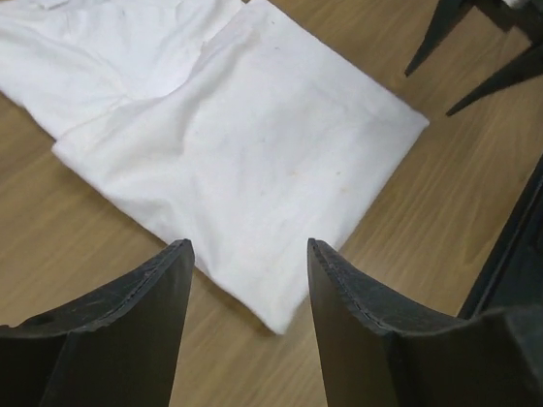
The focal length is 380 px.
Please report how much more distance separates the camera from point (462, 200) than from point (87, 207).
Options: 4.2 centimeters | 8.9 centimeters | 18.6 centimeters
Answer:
8.9 centimeters
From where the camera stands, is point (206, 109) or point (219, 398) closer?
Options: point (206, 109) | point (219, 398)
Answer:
point (219, 398)
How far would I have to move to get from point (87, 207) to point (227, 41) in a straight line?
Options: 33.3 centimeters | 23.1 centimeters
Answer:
23.1 centimeters
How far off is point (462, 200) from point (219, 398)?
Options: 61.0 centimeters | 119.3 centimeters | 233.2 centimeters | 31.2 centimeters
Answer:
31.2 centimeters
